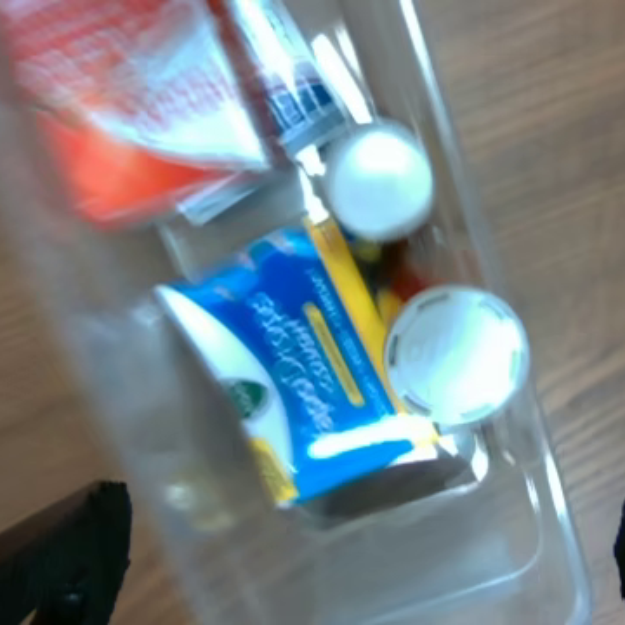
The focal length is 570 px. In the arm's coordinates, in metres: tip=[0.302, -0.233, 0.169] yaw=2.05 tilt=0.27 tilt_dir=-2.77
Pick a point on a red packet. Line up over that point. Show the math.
Red packet: pixel (127, 105)
Where the gripper would land: (361, 333)
Offset right in the picture ≈ -0.074 m
Offset up in the picture ≈ 0.083 m
Picture right, in the arm's axes = (cos(yaw), sin(yaw)) = (cos(2.05), sin(2.05)) = (-0.461, 0.887)
Picture up, in the arm's axes = (-sin(yaw), cos(yaw)) = (-0.887, -0.461)
Move = offset right · picture right + offset up · picture up = -0.074 · (-0.461, 0.887) + 0.083 · (-0.887, -0.461) = (-0.040, -0.104) m
Target = tip + move = (0.302, -0.233) + (-0.040, -0.104) = (0.262, -0.337) m
Length of the move = √((-0.040)² + (-0.104)²) = 0.111 m
Lined up already (within 0.02 m)? 0.111 ≥ 0.02, so no
